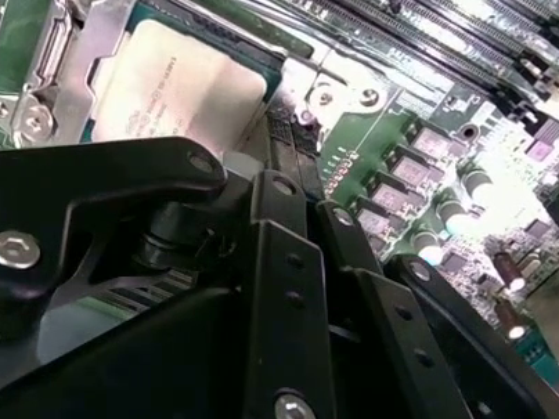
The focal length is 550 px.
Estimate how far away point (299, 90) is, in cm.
14.7
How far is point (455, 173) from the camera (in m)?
0.167
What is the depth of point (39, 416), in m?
0.057
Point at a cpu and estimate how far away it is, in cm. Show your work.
Location: (172, 91)
Edge pixels: (100, 77), (261, 99)
Apparent span = √((261 − 100)² + (99 − 77)²) = 162 px
Actual span ≈ 4.5 cm
Depth = focal length × actual span / apparent span = 550 × 4.5 / 162 = 15.3 cm
